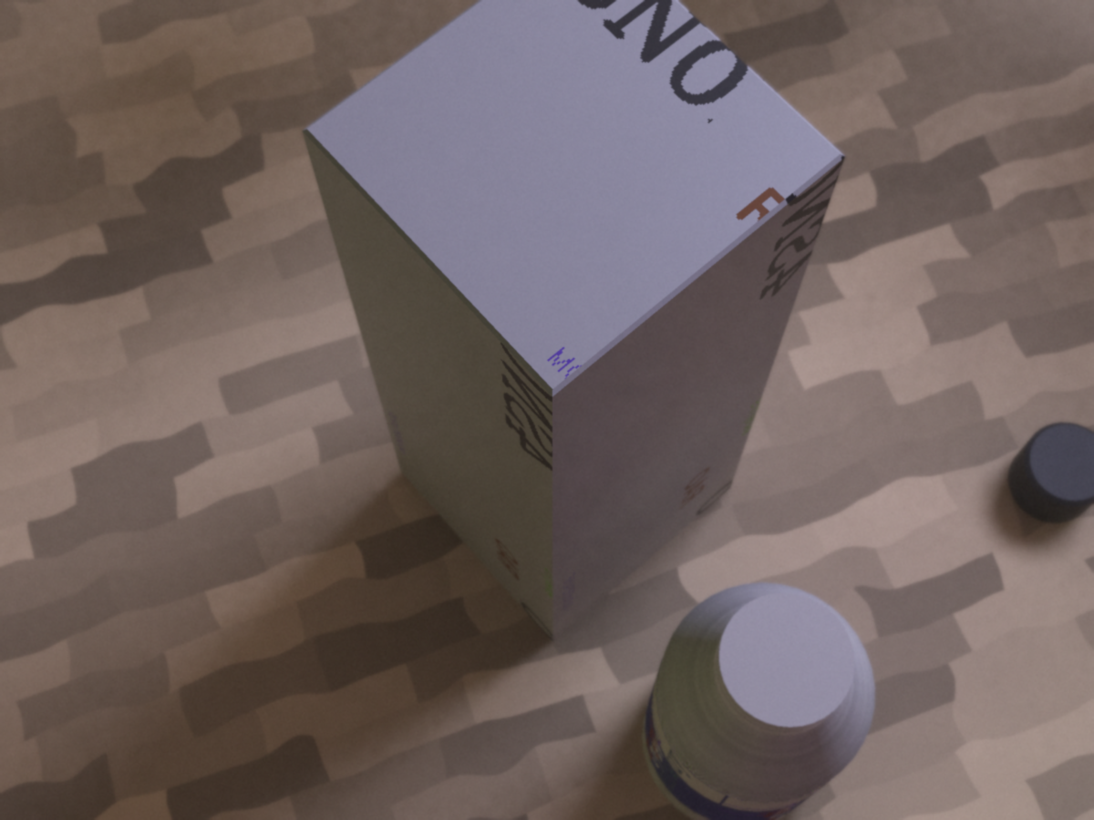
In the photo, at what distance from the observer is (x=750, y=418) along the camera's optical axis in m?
0.417

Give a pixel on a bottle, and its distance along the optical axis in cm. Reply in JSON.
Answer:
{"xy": [757, 703], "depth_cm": 34.5}

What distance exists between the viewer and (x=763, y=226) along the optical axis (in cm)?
28.6

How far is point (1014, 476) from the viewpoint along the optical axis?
0.472 metres

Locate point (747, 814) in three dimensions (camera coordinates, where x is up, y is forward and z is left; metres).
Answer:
(-0.105, 0.407, -0.052)

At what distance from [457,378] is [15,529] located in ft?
0.692

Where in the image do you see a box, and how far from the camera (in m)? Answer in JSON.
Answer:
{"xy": [571, 275], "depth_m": 0.281}

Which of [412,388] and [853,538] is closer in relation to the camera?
[412,388]

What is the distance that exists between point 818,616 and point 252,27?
0.304 m

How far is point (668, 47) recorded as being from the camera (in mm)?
297

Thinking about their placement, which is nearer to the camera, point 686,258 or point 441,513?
point 686,258

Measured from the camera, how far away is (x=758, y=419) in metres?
0.487

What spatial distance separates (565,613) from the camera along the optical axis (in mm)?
442

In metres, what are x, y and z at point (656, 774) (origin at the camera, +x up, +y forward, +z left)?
(-0.102, 0.437, -0.031)

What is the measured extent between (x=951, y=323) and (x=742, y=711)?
0.649 ft

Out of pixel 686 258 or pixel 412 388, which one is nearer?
pixel 686 258

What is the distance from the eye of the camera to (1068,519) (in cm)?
47.1

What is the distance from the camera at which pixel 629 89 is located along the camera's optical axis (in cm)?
29.4

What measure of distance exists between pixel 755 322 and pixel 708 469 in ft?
0.322
